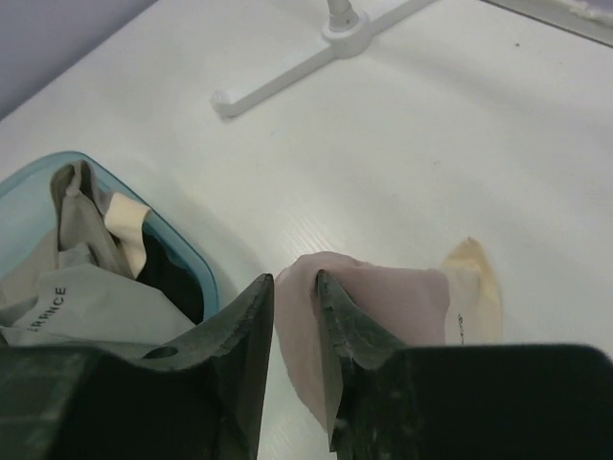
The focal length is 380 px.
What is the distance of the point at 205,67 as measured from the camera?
54.6 cm

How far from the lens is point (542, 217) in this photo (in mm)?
296

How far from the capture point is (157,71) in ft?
1.92

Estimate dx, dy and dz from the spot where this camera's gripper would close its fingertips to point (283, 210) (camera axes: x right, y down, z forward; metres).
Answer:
(-0.020, -0.042, 0.231)

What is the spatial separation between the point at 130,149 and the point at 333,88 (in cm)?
28.5

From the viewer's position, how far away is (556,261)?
0.913 feet

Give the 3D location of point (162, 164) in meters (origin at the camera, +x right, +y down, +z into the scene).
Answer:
(-0.183, -0.086, 0.474)

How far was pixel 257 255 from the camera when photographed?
364 mm

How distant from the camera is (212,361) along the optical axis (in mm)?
65

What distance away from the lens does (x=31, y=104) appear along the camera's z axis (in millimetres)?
670

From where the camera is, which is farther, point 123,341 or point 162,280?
point 162,280

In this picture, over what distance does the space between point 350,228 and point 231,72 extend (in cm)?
31.3

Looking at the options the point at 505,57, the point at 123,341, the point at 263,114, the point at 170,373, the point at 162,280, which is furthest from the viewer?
the point at 263,114

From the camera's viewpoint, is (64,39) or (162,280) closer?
(162,280)

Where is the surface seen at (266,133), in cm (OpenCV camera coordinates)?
(-4.8, -11.5, 43.9)

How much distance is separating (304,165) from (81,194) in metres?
0.21

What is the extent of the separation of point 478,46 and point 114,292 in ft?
1.40

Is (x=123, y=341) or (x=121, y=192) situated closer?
(x=123, y=341)

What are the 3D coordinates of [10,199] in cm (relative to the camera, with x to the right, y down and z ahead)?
(-33.8, -3.7, 42.4)

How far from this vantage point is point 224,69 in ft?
1.73

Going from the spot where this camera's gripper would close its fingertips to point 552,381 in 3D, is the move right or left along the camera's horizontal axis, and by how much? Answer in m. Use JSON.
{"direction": "right", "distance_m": 0.026}

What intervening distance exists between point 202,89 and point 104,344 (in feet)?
1.22

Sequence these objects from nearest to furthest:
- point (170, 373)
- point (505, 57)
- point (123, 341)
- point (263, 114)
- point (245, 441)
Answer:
point (170, 373), point (245, 441), point (123, 341), point (505, 57), point (263, 114)

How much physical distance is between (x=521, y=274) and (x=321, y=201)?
0.599 ft

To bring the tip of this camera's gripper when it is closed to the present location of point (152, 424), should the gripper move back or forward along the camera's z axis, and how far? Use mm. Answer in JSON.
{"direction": "back", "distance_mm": 102}

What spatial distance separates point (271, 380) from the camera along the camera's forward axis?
0.996 feet

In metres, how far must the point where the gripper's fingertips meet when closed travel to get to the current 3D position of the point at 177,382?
0.10
